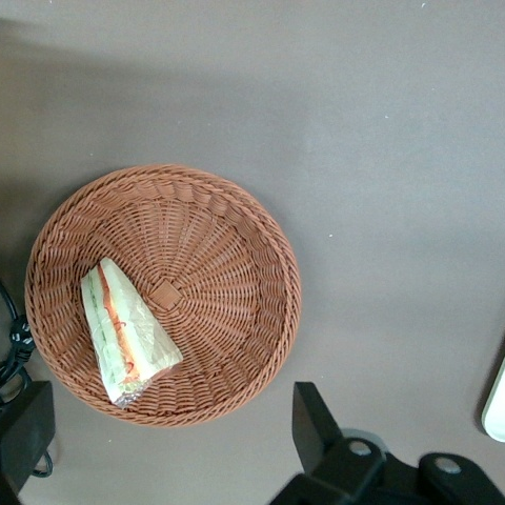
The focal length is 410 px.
* **the sandwich sideways distance from gripper:** left by 6.5 cm
* **the sandwich distance along gripper axis:** 23.1 cm
